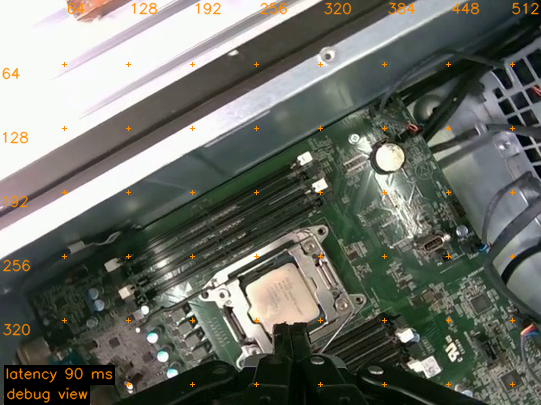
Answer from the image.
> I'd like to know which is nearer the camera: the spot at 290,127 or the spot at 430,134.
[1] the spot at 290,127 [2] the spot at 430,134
1
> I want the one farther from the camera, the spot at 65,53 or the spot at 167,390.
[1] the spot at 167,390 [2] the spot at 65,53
2
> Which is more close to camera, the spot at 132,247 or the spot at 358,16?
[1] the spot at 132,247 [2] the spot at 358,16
2
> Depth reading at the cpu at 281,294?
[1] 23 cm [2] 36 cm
1
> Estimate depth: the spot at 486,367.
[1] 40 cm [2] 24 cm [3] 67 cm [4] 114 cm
2
